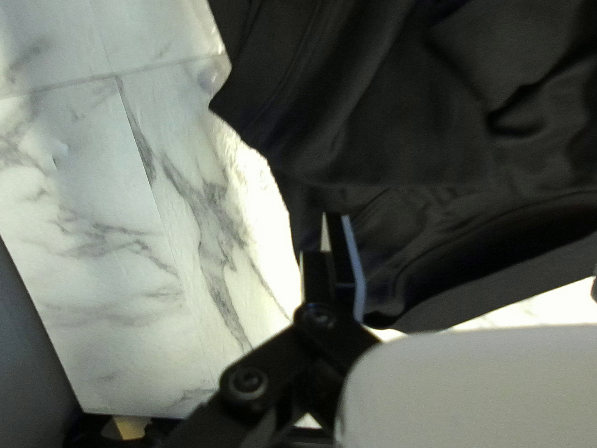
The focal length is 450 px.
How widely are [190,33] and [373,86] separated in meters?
0.115

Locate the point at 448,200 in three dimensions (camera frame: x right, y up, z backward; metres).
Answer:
(0.087, 0.013, -0.262)

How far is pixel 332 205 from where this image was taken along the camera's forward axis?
27.4cm

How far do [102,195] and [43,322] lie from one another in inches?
6.31

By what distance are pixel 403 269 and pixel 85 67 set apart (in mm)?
245

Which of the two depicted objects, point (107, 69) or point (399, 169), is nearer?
point (399, 169)

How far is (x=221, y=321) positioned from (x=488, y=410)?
12.19 inches

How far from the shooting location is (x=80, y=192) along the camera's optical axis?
1.099ft

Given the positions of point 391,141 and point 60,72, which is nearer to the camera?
point 391,141

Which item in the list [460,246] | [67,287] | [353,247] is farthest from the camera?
[67,287]

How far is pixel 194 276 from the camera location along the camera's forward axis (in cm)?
34.4

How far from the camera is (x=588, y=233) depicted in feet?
0.839

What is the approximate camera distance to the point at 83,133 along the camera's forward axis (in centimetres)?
31.4

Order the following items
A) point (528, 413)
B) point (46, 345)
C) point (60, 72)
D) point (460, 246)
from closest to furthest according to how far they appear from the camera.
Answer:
1. point (528, 413)
2. point (460, 246)
3. point (60, 72)
4. point (46, 345)

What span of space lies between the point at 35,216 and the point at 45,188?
0.030 meters

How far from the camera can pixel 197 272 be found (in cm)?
34.2

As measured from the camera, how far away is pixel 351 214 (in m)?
0.274

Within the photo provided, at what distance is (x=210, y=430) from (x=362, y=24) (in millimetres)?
208

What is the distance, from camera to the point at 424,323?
0.298 meters

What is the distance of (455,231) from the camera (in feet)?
0.890

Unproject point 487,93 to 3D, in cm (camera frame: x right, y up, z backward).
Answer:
(9.9, 6.8, -23.9)

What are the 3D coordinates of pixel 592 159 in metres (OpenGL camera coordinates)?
(0.155, 0.034, -0.242)

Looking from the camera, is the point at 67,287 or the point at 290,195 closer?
the point at 290,195
